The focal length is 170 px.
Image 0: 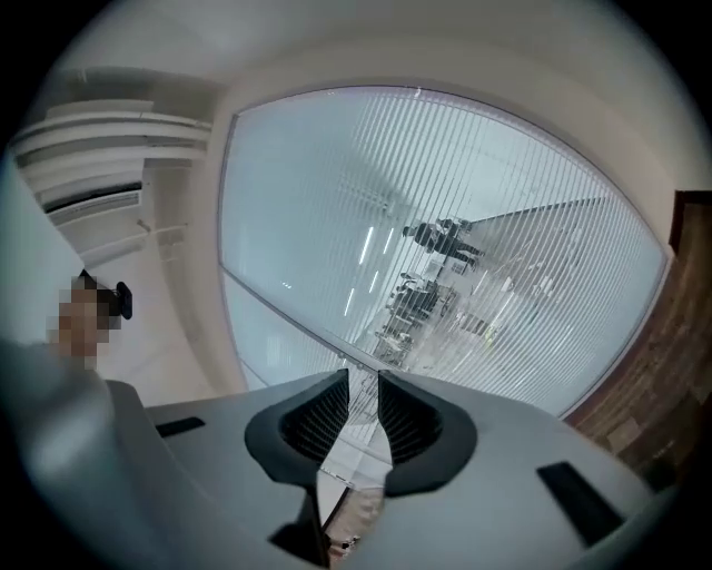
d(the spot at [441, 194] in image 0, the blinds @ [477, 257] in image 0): 19.1 centimeters.
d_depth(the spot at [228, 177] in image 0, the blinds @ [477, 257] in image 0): 33.0 centimeters.
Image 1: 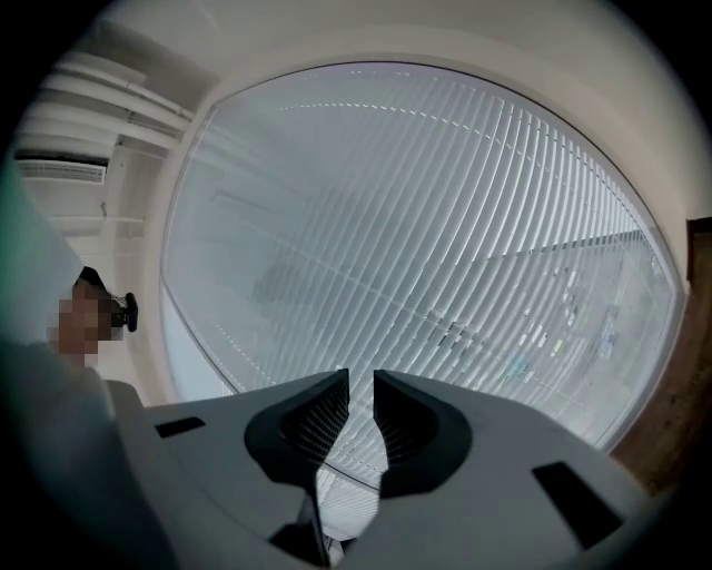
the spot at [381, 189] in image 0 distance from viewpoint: 44.0 centimeters.
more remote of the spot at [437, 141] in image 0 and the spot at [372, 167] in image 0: The spot at [372, 167] in image 0.
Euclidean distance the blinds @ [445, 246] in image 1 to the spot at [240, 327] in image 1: 50.3 centimeters.
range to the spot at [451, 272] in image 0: 42.8 centimeters.
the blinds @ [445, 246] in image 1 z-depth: 24.1 centimeters.
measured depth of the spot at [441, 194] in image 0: 37.7 centimeters.
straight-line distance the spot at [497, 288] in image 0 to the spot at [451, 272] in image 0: 13.9 centimeters.
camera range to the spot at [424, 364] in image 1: 26.7 centimeters.
